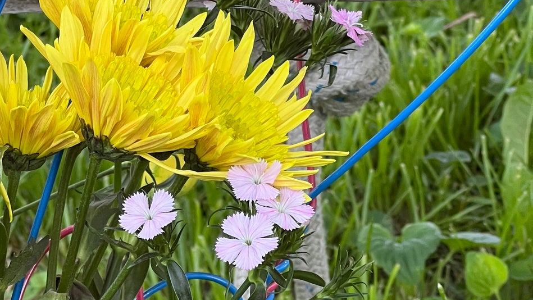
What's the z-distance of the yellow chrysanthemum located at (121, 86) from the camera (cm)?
Close to 41.4 cm.
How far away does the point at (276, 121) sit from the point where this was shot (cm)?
The point at (276, 121) sits about 43.4 cm away.
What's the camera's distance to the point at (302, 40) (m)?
Somewhere near 0.471 m.
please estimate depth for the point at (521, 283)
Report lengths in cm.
94.5 cm or so.
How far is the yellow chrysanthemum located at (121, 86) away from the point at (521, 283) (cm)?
Close to 60.4 cm.
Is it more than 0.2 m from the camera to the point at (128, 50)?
yes
